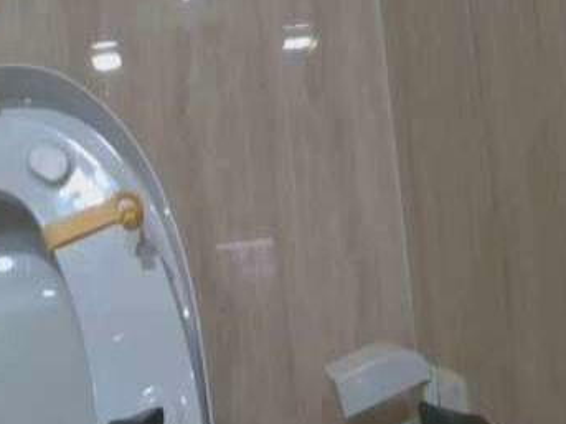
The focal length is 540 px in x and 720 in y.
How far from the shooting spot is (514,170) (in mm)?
527

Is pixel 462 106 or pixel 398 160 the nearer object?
pixel 462 106

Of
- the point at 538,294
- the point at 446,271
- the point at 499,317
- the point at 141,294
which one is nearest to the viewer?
the point at 141,294

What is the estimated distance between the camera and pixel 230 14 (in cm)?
79.6

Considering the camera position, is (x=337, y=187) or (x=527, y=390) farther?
(x=337, y=187)

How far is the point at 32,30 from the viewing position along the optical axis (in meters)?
0.76

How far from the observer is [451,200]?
2.203ft

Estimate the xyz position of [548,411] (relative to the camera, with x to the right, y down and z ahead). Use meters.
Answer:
(0.248, 0.140, 0.495)

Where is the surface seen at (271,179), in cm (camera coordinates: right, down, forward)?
(-1.7, -3.5, 76.0)

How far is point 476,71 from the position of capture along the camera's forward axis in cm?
58.9

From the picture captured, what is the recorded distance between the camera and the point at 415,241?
0.76m

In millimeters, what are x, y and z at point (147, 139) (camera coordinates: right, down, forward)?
(-190, -76, 755)

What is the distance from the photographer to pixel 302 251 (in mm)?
745

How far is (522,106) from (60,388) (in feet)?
1.51

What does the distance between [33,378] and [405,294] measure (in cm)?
48.3

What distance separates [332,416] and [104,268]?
386 mm

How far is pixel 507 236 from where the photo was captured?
54.8cm

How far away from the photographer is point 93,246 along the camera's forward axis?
1.442 ft

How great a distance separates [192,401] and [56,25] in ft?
1.79

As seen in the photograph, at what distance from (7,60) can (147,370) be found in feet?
1.69

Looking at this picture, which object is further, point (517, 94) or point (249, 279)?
point (249, 279)

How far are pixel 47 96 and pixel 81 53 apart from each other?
258 millimetres

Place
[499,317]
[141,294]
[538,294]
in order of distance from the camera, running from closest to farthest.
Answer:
[141,294] → [538,294] → [499,317]
